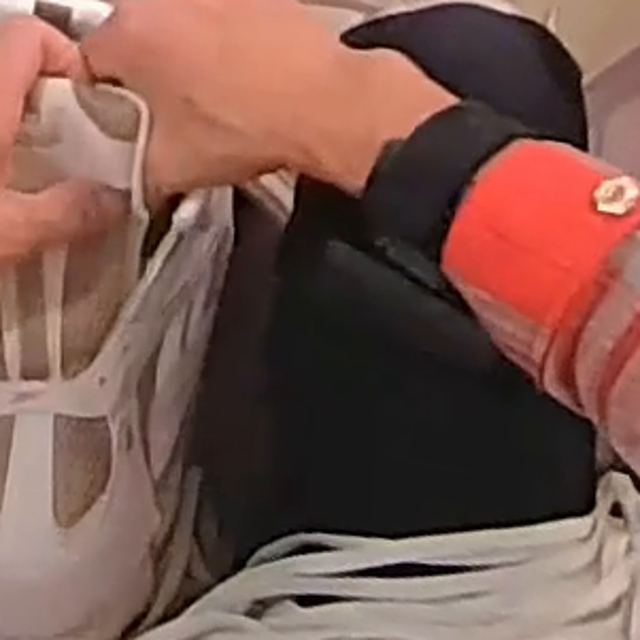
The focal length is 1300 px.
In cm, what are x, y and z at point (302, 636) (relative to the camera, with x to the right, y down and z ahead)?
(-0.7, 12.2, 49.7)

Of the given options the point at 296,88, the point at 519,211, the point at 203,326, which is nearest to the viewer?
the point at 519,211

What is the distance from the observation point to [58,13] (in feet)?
1.684

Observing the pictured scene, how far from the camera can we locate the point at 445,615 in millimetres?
488

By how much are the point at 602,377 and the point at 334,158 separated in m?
0.112

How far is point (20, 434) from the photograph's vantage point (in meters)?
0.467

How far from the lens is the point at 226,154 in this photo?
444mm

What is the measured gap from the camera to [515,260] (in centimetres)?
38.6

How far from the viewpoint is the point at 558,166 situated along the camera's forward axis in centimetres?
39.1

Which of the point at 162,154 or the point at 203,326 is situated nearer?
the point at 162,154

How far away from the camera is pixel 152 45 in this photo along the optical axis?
454 mm

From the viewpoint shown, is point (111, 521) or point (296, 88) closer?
point (296, 88)

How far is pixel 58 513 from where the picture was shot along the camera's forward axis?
0.458 m

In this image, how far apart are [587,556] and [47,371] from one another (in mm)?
220

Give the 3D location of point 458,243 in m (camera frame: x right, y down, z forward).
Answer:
(0.041, -0.023, 0.397)

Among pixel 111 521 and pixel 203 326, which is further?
pixel 203 326

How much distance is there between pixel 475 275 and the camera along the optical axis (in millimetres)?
398

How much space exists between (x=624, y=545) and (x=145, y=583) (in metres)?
0.193

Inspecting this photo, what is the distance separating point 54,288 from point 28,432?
54 millimetres

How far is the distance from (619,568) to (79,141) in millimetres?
268

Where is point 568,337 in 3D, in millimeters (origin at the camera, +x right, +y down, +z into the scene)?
(73, 5, 388)

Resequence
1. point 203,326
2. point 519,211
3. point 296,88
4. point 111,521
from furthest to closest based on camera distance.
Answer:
point 203,326 → point 111,521 → point 296,88 → point 519,211

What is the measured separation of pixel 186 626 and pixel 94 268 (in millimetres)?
154
